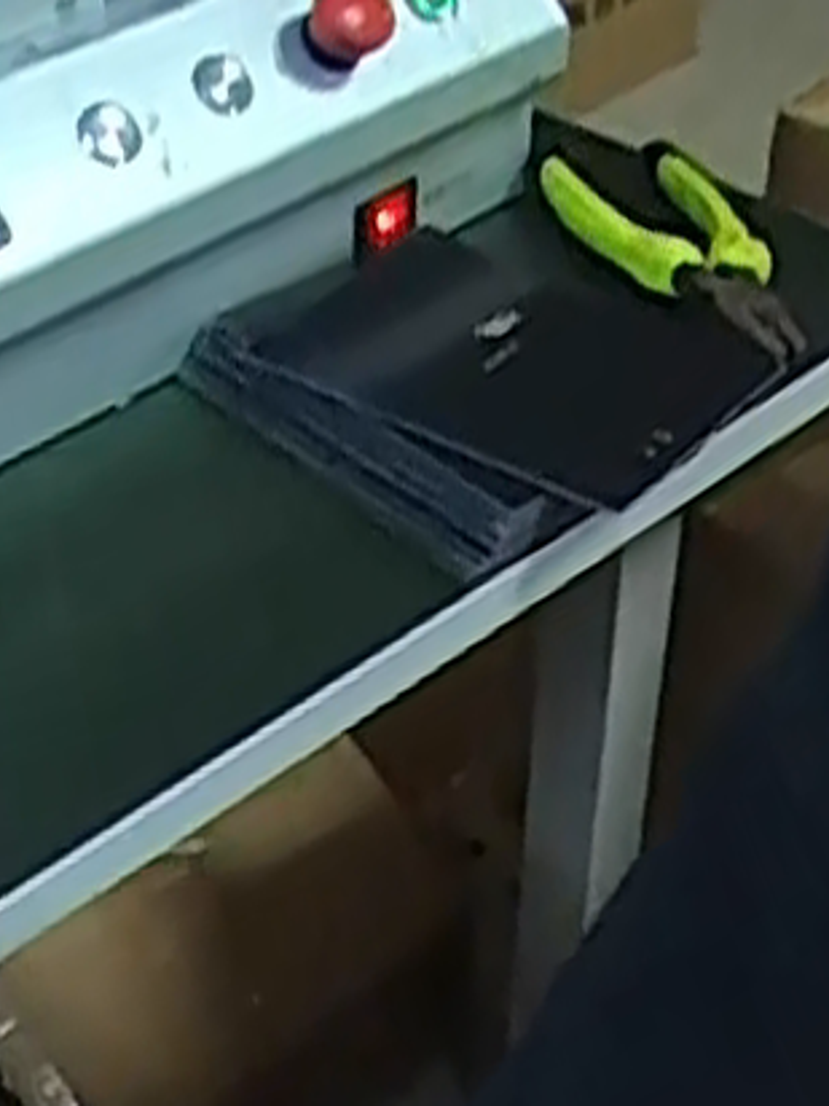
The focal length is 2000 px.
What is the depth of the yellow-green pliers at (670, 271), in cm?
69.3
